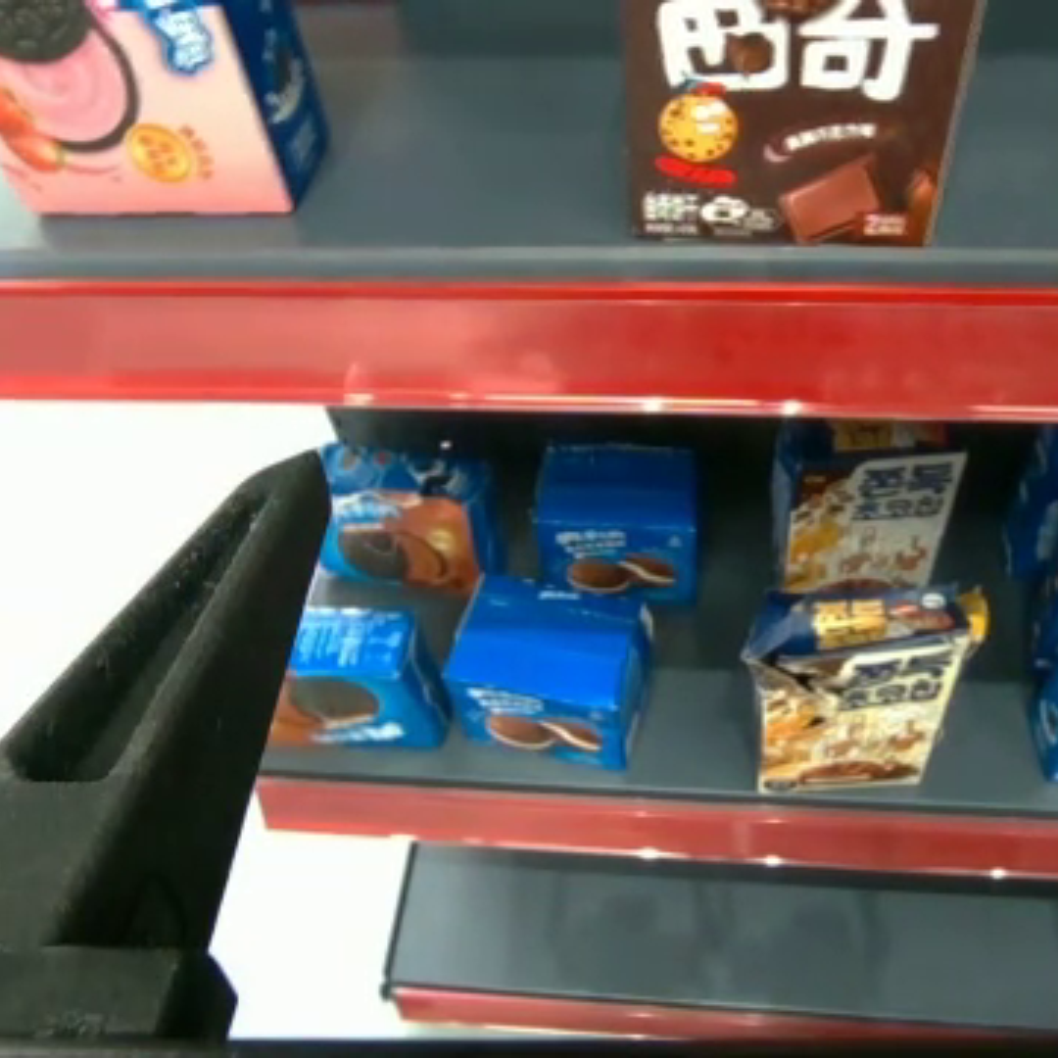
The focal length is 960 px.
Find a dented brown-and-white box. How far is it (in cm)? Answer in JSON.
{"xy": [865, 683], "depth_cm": 50.2}
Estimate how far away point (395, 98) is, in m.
0.326
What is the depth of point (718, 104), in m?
0.219
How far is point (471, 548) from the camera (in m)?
0.639
